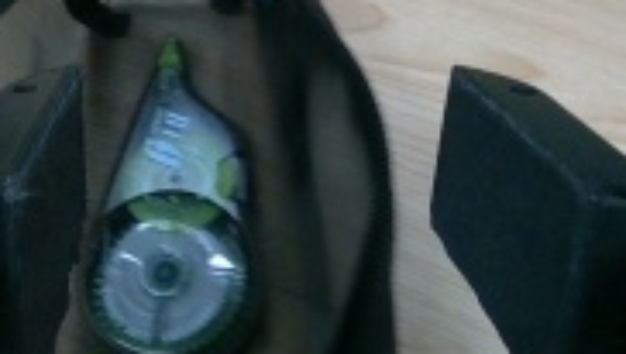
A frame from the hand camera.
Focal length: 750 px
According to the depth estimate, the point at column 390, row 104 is 23.8 cm from the camera.
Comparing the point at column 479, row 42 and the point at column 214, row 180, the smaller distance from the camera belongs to the point at column 214, row 180.
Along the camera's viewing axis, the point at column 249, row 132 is 23.2 cm out.
